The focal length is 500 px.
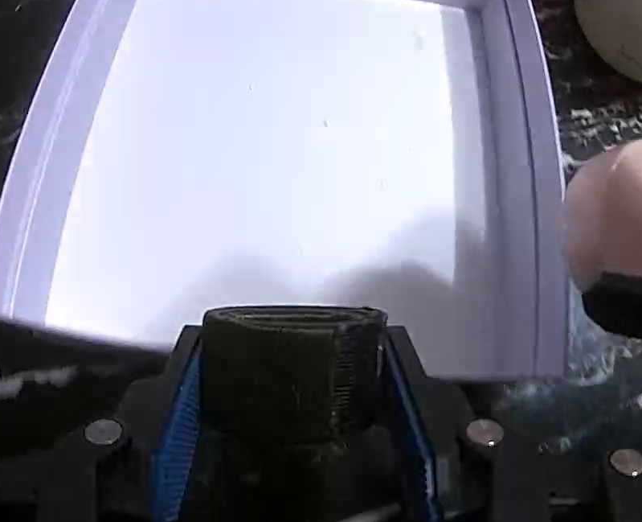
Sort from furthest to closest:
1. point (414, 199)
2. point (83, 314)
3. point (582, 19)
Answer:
point (582, 19) → point (414, 199) → point (83, 314)

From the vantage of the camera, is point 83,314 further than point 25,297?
Yes

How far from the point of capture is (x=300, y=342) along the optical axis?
0.099 m

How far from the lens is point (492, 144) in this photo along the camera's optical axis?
249 mm

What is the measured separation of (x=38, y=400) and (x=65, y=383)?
18mm

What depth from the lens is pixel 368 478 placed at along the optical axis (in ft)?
0.683

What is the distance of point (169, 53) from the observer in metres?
0.246

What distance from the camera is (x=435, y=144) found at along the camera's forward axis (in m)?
0.247

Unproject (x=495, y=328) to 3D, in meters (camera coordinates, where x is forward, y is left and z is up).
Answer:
(0.222, -0.082, -0.033)

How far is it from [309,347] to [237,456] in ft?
0.434

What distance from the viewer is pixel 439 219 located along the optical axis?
9.35 inches

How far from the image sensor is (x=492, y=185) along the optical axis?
0.798ft

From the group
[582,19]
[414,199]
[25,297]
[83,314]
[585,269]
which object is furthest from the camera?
[582,19]

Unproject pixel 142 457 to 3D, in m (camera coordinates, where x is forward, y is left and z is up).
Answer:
(0.074, 0.029, -0.034)

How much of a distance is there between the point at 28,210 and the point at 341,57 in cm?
18.0

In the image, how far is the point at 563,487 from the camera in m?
0.071

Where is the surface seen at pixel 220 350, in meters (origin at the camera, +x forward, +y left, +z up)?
(0.101, 0.021, -0.019)

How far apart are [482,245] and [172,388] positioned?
0.184 m

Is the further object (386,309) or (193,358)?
(386,309)

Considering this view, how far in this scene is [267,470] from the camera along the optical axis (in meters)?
0.206

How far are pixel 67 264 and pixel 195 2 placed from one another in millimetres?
167

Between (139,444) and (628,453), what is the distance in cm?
8.5
